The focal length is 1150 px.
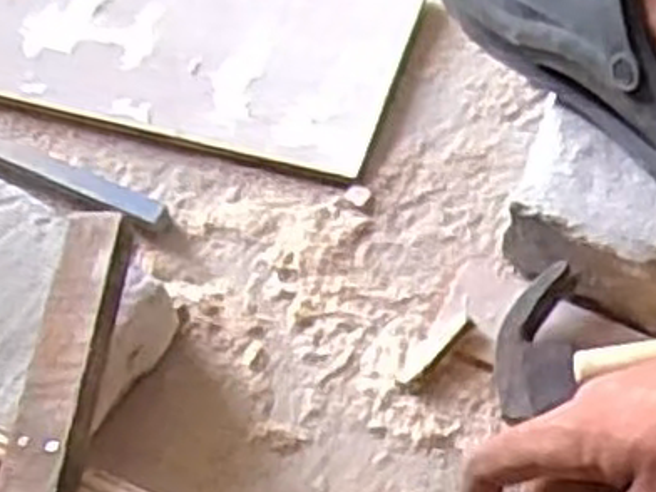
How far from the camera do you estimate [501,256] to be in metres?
0.740

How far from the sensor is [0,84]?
84.9cm

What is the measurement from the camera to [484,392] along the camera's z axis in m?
0.696

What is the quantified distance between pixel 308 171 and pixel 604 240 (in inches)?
8.78

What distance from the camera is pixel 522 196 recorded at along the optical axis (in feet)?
2.248

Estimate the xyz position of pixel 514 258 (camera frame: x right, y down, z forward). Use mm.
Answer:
(119, 8, 725)

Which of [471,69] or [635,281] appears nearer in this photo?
[635,281]

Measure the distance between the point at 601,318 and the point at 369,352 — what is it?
0.481 feet

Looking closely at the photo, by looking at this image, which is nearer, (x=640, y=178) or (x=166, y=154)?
(x=640, y=178)

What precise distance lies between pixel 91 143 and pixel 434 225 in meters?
0.251

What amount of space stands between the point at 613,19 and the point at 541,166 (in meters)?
0.102

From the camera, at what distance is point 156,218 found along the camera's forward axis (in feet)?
2.532

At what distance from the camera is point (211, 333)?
0.735 m

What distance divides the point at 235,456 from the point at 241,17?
1.104ft

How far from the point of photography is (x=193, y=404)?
0.709 meters

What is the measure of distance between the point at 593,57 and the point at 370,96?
20.4 centimetres

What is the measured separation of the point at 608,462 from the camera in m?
0.382

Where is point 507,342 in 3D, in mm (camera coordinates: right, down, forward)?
(106, 57, 669)

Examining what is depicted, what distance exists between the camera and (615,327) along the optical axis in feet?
2.287

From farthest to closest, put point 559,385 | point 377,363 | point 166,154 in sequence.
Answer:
1. point 166,154
2. point 377,363
3. point 559,385

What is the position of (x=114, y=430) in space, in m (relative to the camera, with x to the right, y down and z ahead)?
(-0.128, 0.111, 0.694)

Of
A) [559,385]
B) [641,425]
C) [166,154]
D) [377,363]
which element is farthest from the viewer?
[166,154]

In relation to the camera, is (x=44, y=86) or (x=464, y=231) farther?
(x=44, y=86)
